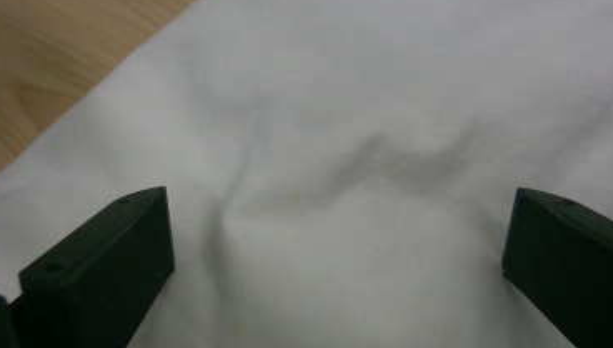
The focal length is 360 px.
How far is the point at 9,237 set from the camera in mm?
93

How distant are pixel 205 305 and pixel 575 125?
111mm

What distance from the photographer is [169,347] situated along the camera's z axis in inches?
3.53

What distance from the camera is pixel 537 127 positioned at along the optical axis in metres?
0.099

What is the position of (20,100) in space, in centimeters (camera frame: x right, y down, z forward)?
(-10.8, -2.8, 13.6)

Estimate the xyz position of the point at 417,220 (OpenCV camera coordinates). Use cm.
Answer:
(3.0, 1.3, 9.7)

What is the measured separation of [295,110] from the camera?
0.107 meters

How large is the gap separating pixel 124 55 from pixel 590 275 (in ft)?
0.529

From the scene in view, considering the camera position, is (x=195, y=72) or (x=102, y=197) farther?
(x=195, y=72)

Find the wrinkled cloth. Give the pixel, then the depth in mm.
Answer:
(353,85), 109 mm

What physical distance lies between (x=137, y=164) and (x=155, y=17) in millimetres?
81

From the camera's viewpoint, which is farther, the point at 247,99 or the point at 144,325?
the point at 247,99

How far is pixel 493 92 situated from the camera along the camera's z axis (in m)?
0.103

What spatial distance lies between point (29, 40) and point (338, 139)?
14.0 centimetres

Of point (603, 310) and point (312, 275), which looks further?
point (312, 275)

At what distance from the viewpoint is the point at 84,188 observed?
0.345ft

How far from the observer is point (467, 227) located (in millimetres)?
97

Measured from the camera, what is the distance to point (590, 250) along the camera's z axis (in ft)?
0.204
